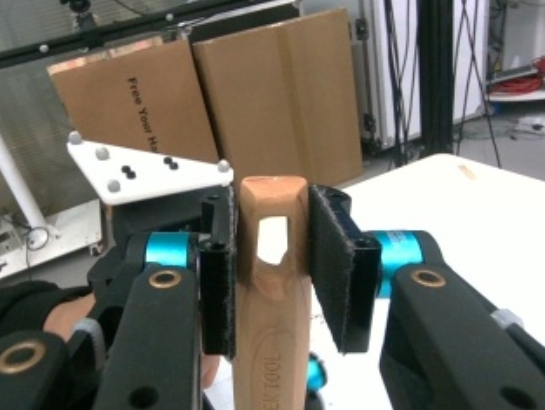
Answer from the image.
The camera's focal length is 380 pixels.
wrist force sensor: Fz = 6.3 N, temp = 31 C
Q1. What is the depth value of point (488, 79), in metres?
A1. approx. 2.84 m

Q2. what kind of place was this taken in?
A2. It looks like a cluttered lab or workshop with a white work surface.

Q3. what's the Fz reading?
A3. 6.3 N

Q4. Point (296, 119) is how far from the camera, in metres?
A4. approx. 1.95 m

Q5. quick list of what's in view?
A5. Gripper jaws, wooden tool handle, cardboard boxes, white marker plate, white table, cables, part of a person's hand or arm

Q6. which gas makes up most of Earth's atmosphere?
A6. Nitrogen

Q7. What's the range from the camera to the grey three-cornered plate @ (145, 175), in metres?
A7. approx. 0.17 m

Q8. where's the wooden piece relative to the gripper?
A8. It's between the two black gripper jaws.

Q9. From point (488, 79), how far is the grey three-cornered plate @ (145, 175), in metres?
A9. approx. 3.23 m

